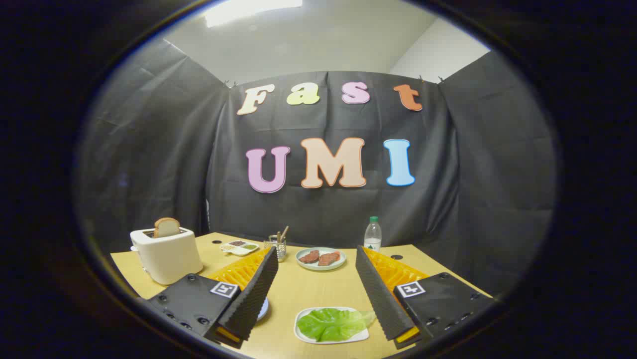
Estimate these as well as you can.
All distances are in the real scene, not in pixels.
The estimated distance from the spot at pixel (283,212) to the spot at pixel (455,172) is one thousand one hundred sixteen millimetres.
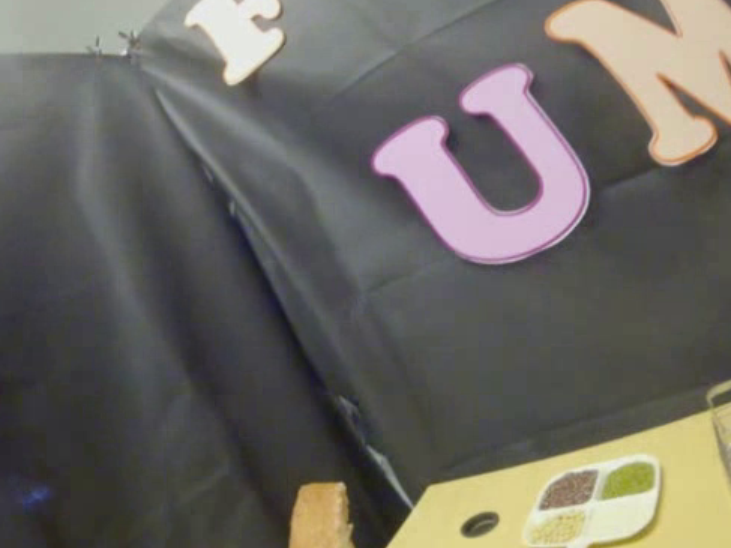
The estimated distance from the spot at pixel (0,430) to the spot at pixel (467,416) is seven hundred forty-seven millimetres.
